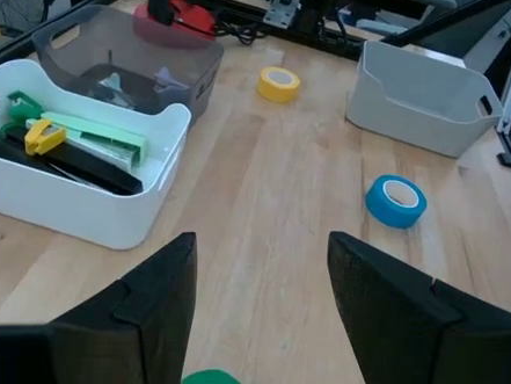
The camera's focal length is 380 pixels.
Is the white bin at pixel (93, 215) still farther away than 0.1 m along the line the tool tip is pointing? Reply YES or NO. YES.
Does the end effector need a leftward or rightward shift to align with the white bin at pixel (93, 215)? Left.
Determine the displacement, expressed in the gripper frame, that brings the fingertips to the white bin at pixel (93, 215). Left 0.118 m / down 0.075 m / forward 0.176 m.
